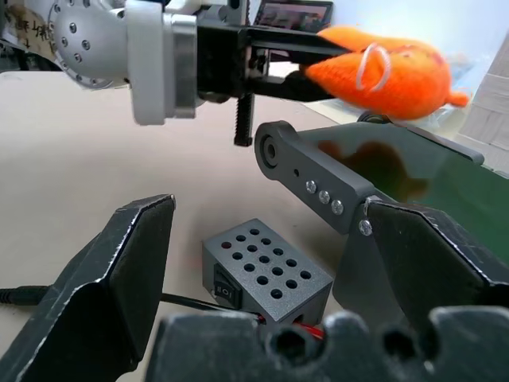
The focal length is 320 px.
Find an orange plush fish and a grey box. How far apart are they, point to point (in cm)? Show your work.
Orange plush fish: pixel (382, 67), depth ≈ 14.4 cm
Grey box: pixel (266, 274), depth ≈ 15.4 cm
Difference across the image ≈ 11.2 cm
Depth difference = 15.4 − 14.4 = 1.0 cm
Straight-line distance = √(difference across the image² + depth difference²) = √(11.2² + 1.0²) = 11.2 cm
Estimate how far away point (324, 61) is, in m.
0.158
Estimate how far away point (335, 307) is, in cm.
17.8
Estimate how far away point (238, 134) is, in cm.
20.8
